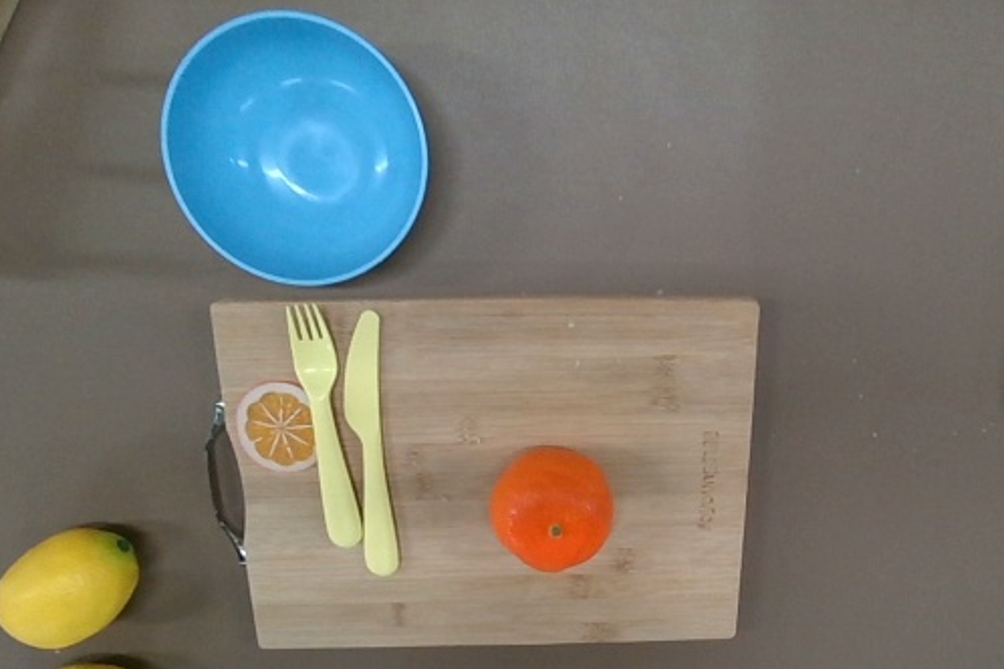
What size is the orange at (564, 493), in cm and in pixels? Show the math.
Physical size ≈ 7.3 cm
Edges: (515, 555), (592, 459)
Apparent size = √((592 - 515)² + (555 - 459)²) = 123 px
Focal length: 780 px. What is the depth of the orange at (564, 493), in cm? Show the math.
Depth = focal length × physical size / apparent size = 780 × 7.3 / 123 = 46.3 cm
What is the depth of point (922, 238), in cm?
48.0
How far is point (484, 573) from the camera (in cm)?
52.1
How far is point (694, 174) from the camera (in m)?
0.46
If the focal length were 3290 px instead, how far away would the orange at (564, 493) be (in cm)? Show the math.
Depth = focal length × physical size / apparent size = 3290 × 7.3 / 123 = 195.3 cm
